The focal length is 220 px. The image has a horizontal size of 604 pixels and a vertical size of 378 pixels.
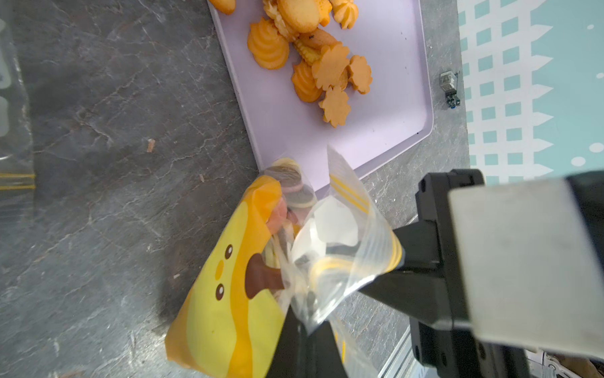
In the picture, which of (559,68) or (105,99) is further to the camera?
(559,68)

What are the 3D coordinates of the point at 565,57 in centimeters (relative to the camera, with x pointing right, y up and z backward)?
(57.1, 26.7, -47.0)

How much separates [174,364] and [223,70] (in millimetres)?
214

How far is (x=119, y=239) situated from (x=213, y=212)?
6.0 cm

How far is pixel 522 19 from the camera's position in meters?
0.499

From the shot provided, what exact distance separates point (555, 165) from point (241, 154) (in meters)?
0.749

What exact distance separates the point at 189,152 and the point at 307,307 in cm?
14.1

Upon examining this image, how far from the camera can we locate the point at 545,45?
0.485m

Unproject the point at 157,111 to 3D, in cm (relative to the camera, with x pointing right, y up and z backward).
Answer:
(-10.1, 5.1, -15.7)

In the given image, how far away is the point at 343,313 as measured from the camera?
0.289 meters

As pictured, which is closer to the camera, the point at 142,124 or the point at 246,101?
the point at 142,124

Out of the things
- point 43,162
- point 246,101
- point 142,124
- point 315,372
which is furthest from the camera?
point 246,101

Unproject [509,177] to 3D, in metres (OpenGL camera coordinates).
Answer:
(0.570, 0.030, -0.608)

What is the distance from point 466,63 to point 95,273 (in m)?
0.824

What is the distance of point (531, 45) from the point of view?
0.501 m

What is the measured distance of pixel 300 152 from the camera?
23.4 centimetres

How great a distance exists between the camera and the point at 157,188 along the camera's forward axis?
0.158 meters

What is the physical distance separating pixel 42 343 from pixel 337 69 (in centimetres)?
27.7

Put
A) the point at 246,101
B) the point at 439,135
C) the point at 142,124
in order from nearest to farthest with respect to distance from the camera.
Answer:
the point at 142,124, the point at 246,101, the point at 439,135

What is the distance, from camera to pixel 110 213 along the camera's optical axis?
14.3 cm

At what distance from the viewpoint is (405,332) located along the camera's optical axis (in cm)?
39.4

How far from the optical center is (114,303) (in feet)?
0.481

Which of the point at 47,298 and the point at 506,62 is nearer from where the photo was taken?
the point at 47,298
